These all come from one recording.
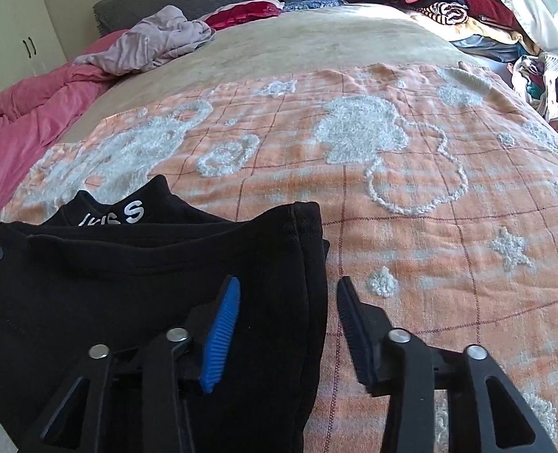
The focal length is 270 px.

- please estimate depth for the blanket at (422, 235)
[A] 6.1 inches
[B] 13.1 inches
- [A]
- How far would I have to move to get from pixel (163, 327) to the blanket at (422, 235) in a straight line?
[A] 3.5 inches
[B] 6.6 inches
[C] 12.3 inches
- [B]
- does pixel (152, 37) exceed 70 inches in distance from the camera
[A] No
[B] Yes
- [A]
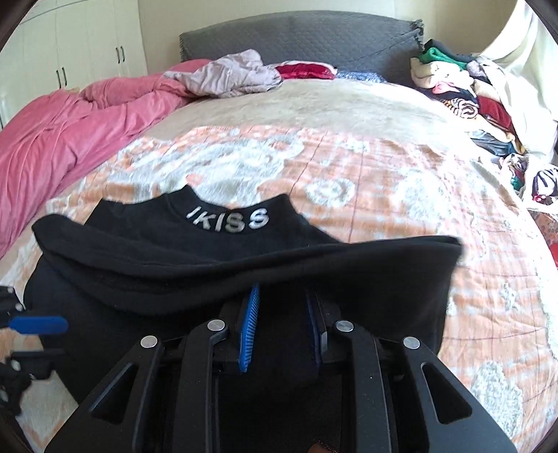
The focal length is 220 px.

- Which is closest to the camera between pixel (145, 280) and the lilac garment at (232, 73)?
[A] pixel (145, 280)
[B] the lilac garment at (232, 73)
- [A]
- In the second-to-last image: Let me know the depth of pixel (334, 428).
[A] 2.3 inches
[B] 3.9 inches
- [B]
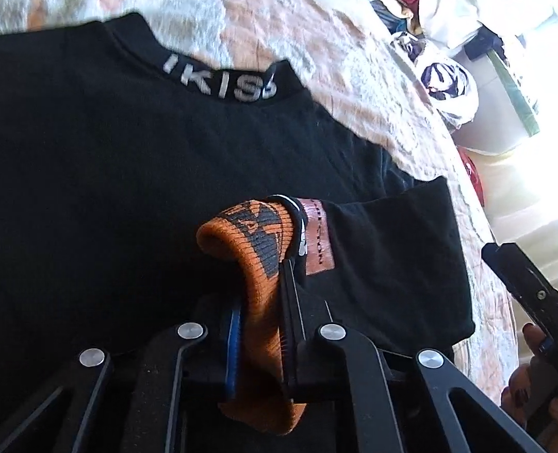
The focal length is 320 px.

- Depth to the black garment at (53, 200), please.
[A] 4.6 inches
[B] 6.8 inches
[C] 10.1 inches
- [A]
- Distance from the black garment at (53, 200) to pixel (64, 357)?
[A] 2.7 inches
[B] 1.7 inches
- [A]
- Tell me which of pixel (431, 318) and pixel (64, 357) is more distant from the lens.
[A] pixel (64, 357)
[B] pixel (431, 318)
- [B]
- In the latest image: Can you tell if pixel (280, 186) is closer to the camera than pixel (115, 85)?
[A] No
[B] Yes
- [A]
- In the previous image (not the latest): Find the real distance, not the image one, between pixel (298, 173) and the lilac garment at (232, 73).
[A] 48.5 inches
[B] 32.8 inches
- [B]
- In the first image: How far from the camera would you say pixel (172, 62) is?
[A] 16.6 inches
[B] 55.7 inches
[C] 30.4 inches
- [C]
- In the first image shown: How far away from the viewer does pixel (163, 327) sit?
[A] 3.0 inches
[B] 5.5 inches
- [B]
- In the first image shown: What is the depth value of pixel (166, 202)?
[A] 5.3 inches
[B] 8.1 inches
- [B]
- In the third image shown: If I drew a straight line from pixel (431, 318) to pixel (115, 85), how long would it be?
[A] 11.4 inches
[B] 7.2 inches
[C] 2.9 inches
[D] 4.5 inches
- [A]
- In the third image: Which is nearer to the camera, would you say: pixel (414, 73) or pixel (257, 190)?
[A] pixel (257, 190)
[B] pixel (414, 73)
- [A]
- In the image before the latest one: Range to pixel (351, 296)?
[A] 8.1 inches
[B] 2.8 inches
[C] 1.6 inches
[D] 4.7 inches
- [D]
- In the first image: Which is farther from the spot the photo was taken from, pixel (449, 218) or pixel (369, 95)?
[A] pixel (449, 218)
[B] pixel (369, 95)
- [B]
